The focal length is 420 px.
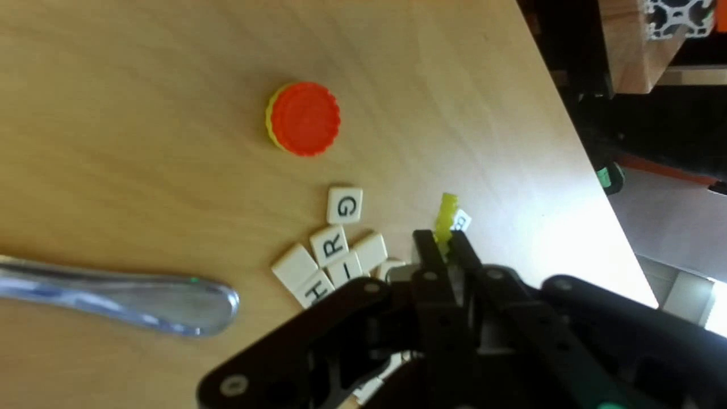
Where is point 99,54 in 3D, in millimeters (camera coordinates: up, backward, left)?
(50, -136, 87)

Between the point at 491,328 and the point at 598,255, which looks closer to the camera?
the point at 491,328

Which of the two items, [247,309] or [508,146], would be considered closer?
[247,309]

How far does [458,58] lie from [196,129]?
151mm

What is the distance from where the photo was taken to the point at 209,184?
0.169 m

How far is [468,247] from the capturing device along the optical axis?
15.0cm

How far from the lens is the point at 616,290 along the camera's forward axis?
18.98 inches

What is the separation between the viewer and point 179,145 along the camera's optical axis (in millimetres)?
158

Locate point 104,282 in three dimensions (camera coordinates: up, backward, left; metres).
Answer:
(-0.027, -0.151, 0.095)

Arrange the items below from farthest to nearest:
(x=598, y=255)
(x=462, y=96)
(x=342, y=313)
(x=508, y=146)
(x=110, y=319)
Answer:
(x=598, y=255) > (x=508, y=146) > (x=462, y=96) > (x=110, y=319) > (x=342, y=313)

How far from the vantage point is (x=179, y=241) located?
0.167 m

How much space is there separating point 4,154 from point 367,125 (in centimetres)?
14.1

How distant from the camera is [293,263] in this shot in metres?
0.201

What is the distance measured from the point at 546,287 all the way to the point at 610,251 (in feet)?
1.265

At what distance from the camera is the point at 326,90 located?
178 millimetres

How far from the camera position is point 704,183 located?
4.214 feet

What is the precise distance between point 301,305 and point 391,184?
80mm

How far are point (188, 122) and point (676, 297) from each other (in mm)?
1451

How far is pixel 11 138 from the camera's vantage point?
0.129 meters

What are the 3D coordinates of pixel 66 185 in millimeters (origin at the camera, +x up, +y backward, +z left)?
(7, -140, 101)

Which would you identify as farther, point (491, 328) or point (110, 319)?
point (110, 319)

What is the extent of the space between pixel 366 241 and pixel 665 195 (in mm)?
1464

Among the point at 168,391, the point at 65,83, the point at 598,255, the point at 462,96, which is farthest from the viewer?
the point at 598,255
